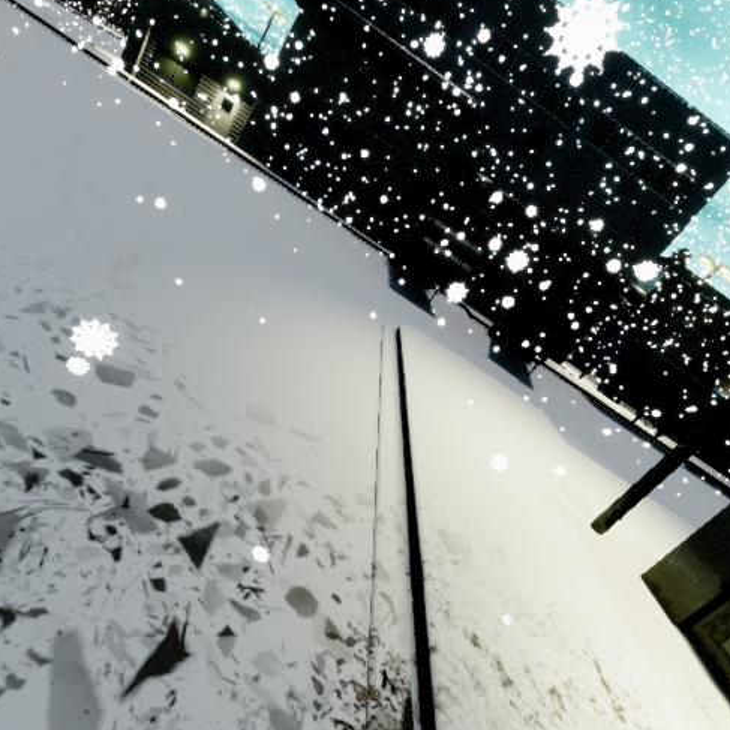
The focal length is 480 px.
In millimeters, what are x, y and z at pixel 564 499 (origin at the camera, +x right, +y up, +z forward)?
(3567, -2459, 8872)

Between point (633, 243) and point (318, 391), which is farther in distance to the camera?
point (633, 243)

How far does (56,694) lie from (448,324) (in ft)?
64.4

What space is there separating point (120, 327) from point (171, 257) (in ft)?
10.6

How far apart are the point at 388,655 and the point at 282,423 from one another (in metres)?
2.84

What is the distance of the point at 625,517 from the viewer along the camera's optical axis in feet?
34.0

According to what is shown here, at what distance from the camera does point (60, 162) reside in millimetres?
8822

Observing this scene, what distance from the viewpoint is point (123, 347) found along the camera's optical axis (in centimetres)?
501

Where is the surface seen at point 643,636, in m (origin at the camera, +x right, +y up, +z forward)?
(3.45, -3.40, 6.12)

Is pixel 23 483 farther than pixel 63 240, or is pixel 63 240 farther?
pixel 63 240

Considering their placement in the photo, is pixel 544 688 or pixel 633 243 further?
pixel 633 243

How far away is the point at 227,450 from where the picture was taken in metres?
4.61

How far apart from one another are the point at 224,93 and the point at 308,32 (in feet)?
19.1

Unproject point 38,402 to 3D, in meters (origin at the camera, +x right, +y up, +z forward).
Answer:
(-2.63, -0.30, 3.66)

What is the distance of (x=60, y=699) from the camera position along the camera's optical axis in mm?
2190

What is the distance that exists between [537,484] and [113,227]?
27.8ft

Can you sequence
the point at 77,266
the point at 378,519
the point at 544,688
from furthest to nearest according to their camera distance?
the point at 77,266
the point at 378,519
the point at 544,688

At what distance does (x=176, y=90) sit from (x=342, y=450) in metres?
30.5

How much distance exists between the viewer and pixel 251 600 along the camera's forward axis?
335 centimetres

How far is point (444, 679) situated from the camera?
3414 millimetres

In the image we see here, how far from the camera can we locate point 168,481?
12.4 ft

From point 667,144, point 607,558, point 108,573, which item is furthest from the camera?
point 667,144

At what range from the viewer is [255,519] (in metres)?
4.06
